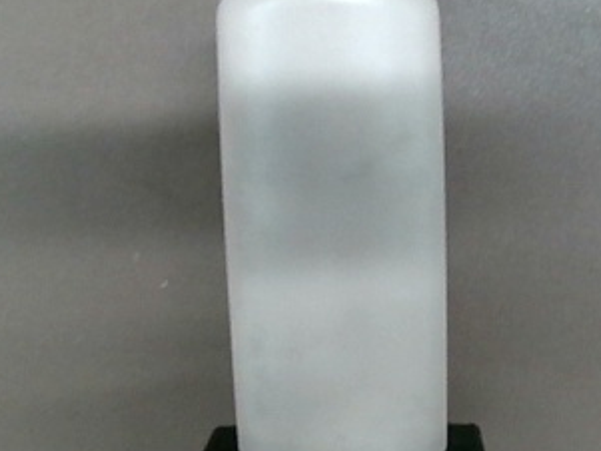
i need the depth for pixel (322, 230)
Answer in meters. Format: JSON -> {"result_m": 0.135}
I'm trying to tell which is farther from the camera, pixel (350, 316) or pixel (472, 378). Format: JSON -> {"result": "pixel (472, 378)"}
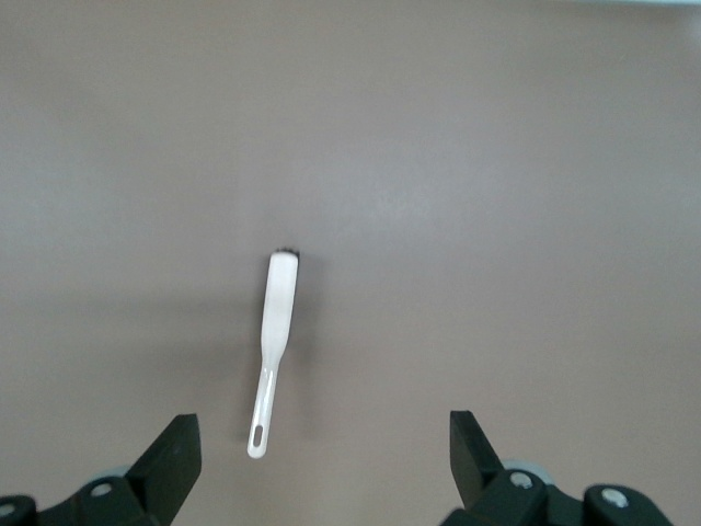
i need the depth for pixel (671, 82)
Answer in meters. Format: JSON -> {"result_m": 0.641}
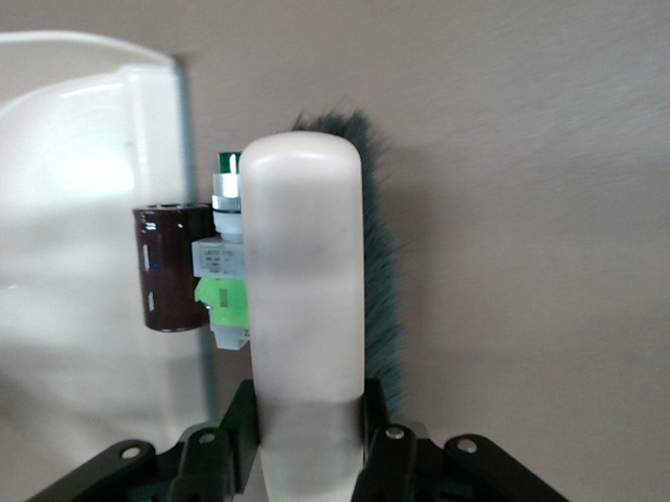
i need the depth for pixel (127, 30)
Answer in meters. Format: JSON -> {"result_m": 0.176}
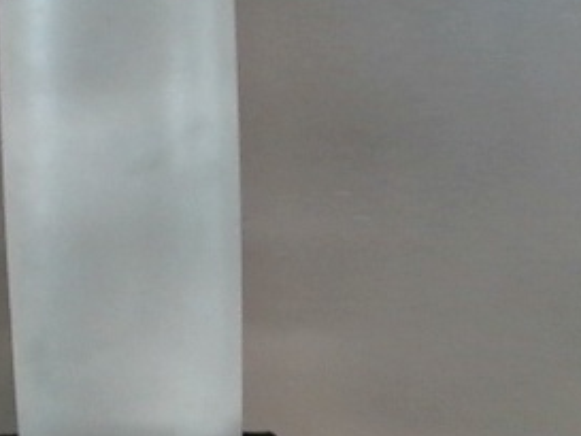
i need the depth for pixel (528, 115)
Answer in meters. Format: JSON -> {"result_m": 0.190}
